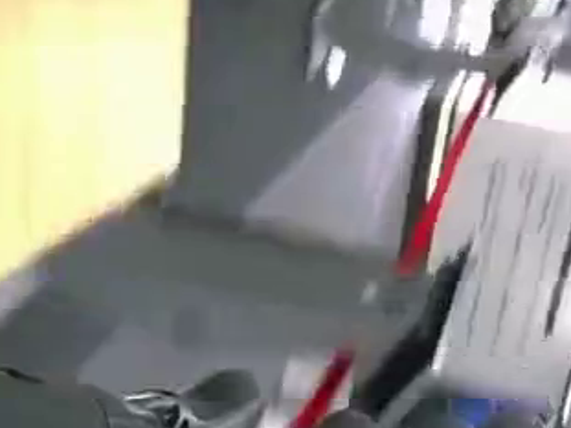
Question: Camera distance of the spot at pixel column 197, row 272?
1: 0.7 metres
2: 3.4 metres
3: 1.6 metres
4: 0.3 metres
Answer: 3

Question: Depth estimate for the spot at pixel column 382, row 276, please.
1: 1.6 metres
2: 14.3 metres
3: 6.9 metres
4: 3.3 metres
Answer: 1

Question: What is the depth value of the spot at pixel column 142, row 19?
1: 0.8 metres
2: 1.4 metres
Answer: 1

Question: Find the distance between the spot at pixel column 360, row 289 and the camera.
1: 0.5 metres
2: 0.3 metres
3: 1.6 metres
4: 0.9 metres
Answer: 3

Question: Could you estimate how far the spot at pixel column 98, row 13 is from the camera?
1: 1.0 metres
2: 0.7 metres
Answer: 2

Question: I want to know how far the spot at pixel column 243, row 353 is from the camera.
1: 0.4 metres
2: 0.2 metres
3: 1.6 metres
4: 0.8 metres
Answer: 3

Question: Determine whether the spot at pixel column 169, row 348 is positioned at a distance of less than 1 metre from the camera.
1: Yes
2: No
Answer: 2

